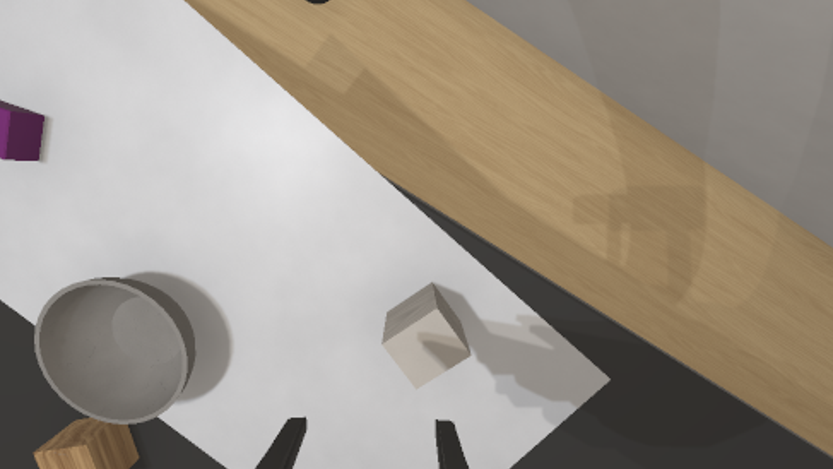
Is 4 in more than the distance from the fingertips to the cube at <86, 459>? (Y/N)

N

How far is the block at <425, 336> laterally from where the fingertips are?

0.8 in right

How far should the hand move laterally to line up with the bowl at <115, 348>?

7.5 in left

Camera view: point <230, 372> left or right of the gripper?

left

find the forward offset of the block at <425, 336> from the fingertips along the gripper's axis

4.1 in

